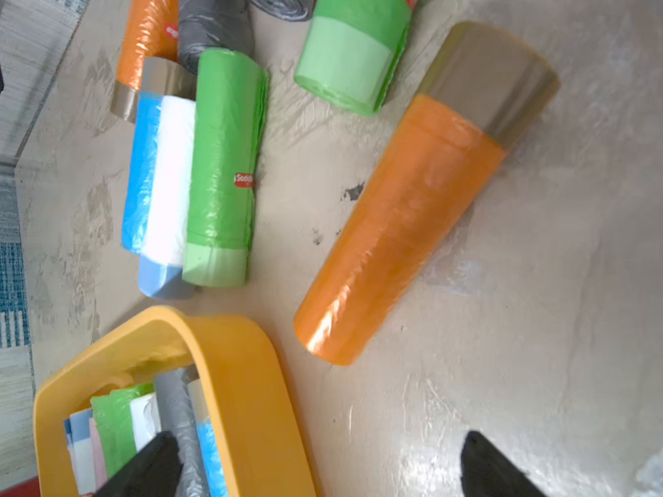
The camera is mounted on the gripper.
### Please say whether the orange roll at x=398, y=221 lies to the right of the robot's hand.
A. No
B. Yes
B

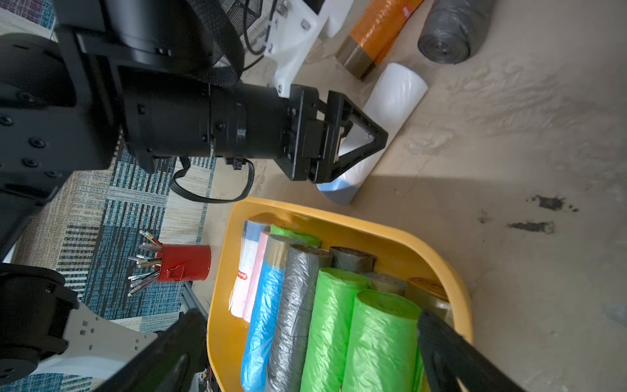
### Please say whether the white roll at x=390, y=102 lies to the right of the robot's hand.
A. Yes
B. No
A

